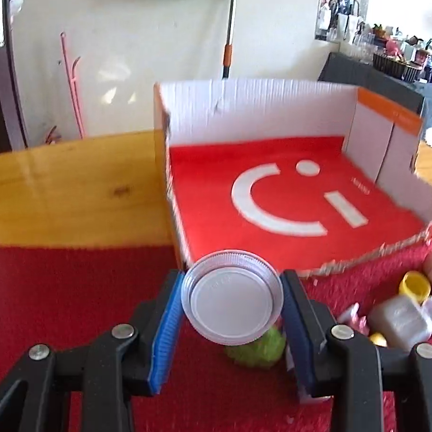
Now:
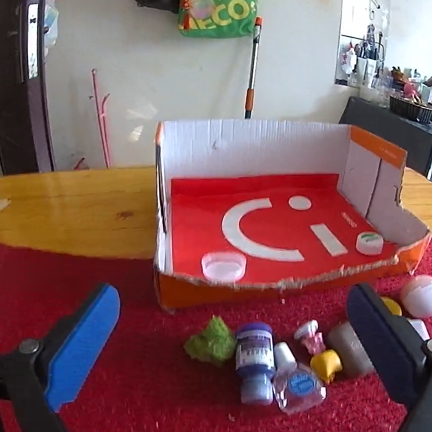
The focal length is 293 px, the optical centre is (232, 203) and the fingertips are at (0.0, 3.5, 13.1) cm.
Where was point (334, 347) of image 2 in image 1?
[379, 329]
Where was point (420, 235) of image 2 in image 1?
out of view
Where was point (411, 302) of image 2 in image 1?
out of view
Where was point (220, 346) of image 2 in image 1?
[270, 348]
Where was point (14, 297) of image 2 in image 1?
[10, 310]
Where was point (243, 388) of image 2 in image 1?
[301, 390]
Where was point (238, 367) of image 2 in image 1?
[290, 367]
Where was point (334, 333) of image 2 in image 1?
[376, 315]
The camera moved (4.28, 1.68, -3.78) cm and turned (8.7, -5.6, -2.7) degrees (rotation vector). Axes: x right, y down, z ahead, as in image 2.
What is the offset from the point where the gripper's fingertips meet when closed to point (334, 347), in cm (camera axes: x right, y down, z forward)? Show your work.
Same point in image 1: (379, 329)
Lens distortion: too large to triangulate
Estimated depth ~ 19.4 cm
Right of the camera ~ 7.8 cm
Down from the camera ~ 11.0 cm
From the fingertips = (right, down, depth) - fingertips = (7.8, 11.0, 19.4) - (0.0, 3.5, 13.1) = (7.8, 7.5, 6.3) cm
Is that point where the fingertips would close? no
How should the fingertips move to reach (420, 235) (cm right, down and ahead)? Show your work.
Same point in image 1: out of view, so can't triangulate
Estimated depth ~ 27.7 cm
Right of the camera ~ 21.1 cm
Down from the camera ~ 3.6 cm
From the fingertips = (right, down, depth) - fingertips = (21.1, 3.6, 27.7) - (0.0, 3.5, 13.1) = (21.1, 0.1, 14.6) cm
Is that point where the fingertips would close? no
